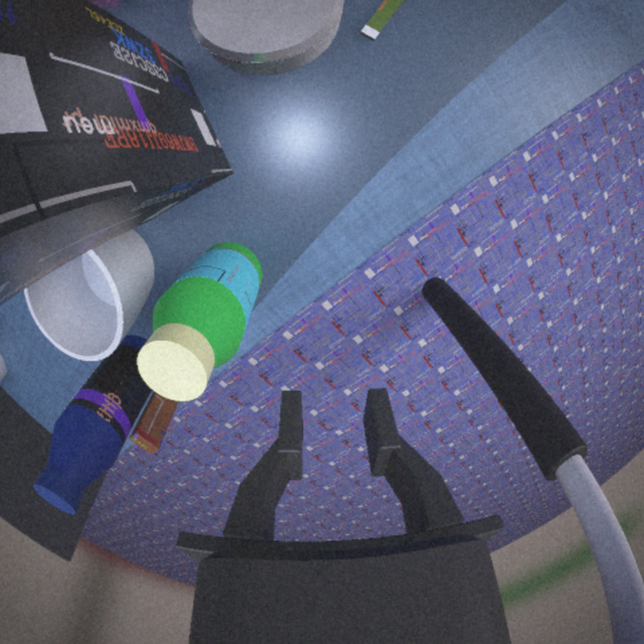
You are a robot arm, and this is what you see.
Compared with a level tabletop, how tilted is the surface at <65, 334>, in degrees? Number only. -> 87
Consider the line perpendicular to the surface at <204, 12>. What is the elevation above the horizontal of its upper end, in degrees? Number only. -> 90
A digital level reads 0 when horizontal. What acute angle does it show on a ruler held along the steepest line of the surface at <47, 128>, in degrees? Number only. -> 90
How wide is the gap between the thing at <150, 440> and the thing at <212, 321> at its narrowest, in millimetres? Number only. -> 104
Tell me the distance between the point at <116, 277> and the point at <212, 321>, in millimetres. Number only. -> 72
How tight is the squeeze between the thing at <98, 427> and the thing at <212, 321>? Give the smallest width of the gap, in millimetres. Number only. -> 72
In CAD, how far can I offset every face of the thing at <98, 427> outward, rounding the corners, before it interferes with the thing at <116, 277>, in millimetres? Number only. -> 17
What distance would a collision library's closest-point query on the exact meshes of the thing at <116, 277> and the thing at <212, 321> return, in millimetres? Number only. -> 26
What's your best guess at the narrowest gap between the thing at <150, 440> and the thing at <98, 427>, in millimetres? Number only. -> 6
